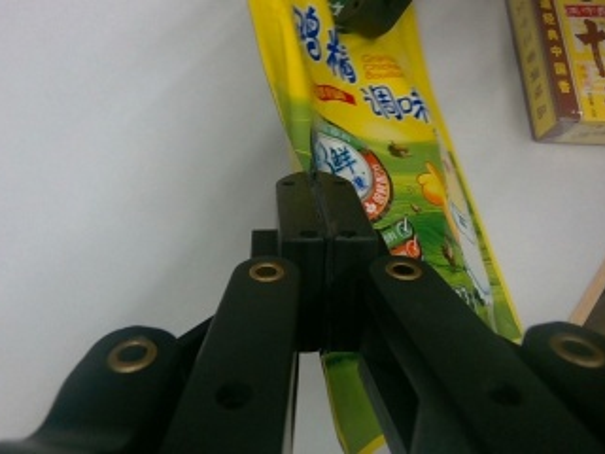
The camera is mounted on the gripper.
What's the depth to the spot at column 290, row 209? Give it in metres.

roughly 0.097 metres

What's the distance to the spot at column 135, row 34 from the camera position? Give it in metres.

roughly 0.230 metres

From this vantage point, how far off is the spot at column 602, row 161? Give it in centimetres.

roughly 23.2 centimetres

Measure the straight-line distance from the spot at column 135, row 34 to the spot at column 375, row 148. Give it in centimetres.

roughly 17.1 centimetres

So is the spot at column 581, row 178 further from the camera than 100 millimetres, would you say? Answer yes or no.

yes

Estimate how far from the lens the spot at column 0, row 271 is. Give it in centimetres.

roughly 18.3 centimetres

